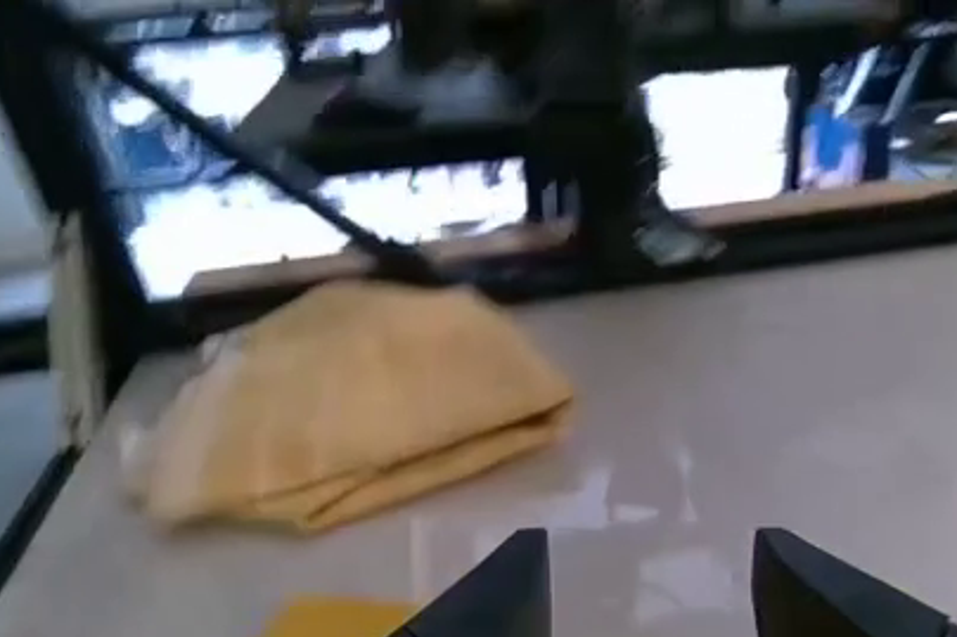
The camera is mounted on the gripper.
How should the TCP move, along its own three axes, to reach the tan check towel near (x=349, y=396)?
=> 15.0 centimetres left / 8.5 centimetres down / 33.6 centimetres forward
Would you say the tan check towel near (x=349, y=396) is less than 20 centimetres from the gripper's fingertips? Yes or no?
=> No
